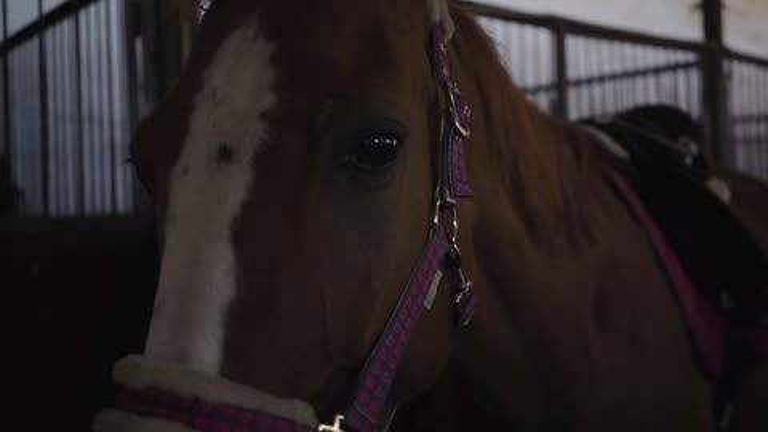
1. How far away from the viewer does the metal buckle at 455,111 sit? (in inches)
About 37.1 inches.
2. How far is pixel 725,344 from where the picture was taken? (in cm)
About 123.7 centimeters.
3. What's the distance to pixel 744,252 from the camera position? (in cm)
About 122.4 centimeters.
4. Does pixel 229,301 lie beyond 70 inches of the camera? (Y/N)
N.
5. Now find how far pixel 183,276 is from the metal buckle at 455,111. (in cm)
About 29.4 centimeters.
